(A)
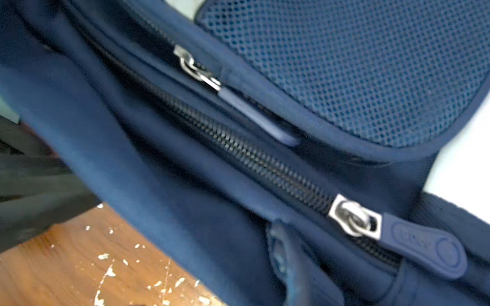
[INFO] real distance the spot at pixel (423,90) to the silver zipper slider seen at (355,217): 2.1 inches
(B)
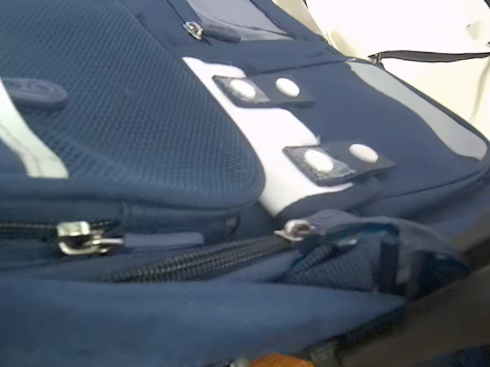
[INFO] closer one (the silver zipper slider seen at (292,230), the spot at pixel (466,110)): the silver zipper slider seen at (292,230)
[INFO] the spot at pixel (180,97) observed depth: 6.3 inches
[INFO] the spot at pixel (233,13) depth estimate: 11.5 inches
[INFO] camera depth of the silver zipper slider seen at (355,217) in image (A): 4.0 inches
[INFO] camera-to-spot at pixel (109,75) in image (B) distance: 5.9 inches
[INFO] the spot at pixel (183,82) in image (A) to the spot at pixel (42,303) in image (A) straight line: 11.0 inches
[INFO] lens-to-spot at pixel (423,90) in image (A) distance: 4.1 inches
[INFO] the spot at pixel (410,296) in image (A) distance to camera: 3.9 inches
